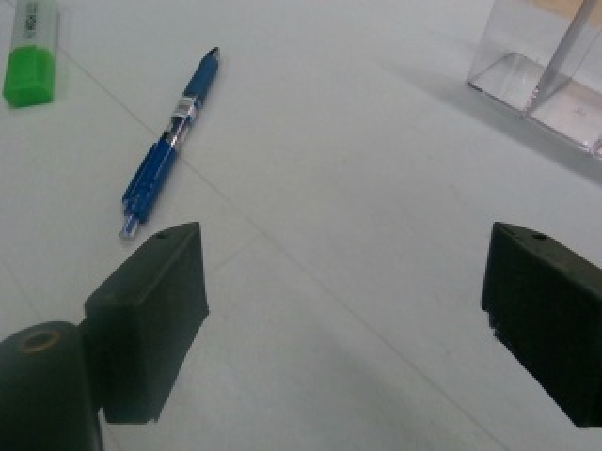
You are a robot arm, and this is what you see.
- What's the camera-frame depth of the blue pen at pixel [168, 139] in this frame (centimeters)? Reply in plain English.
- The camera is 21.6 centimeters from the blue pen at pixel [168, 139].
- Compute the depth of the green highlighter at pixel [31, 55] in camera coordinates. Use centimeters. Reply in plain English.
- It's roughly 24.7 centimeters from the lens.
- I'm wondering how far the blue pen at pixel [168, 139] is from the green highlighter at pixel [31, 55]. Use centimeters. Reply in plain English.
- Roughly 11.4 centimeters in a straight line.
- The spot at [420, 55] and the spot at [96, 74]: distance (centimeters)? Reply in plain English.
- approx 21.3 centimeters
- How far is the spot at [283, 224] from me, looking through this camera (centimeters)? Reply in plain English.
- It's roughly 19.3 centimeters from the lens.
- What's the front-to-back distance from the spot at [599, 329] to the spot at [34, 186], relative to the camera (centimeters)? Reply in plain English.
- About 13.9 centimeters.
